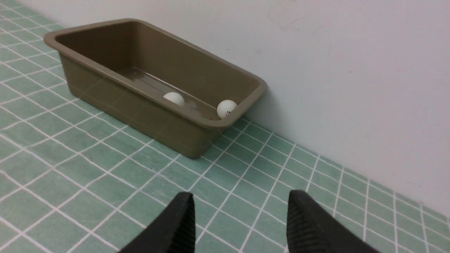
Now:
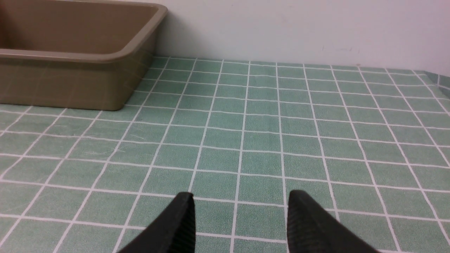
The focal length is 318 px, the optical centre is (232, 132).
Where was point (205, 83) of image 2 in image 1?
[273, 162]
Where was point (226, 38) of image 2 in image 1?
[307, 127]
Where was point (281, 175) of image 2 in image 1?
out of view
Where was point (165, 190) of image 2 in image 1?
out of view
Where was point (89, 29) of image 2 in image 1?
[196, 74]
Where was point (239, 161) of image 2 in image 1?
out of view
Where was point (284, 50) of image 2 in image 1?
[355, 158]
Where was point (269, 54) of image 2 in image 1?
[339, 156]
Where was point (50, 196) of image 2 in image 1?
[118, 223]
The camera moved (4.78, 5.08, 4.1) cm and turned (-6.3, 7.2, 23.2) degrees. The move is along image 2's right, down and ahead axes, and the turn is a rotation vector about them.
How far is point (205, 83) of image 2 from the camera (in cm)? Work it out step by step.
In image 1: (273, 162)
Lens distortion: small
Corrected for the turn = (273, 162) rotated by (6.3, -7.2, -23.2) degrees = (235, 117)
Disparity in y = 117 - 83 = 34 px
Pixels from centre = 117 - 132 = -15 px
Depth = (focal length × move down - pixels from centre × move ahead) / disparity = (318 × 5.08 - (-15) × 4.1) / 34 = (1615.44 - (-61.5)) / 34 = 1676.94 / 34 = 49.3 cm
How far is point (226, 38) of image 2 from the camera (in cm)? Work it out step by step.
In image 1: (307, 127)
Lens distortion: small
Corrected for the turn = (307, 127) rotated by (6.3, -7.2, -23.2) degrees = (253, 72)
Disparity in y = 72 - 38 = 34 px
Pixels from centre = 72 - 132 = -60 px
Depth = (focal length × move down - pixels from centre × move ahead) / disparity = (318 × 5.08 - (-60) × 4.1) / 34 = (1615.44 - (-246)) / 34 = 1861.44 / 34 = 54.7 cm
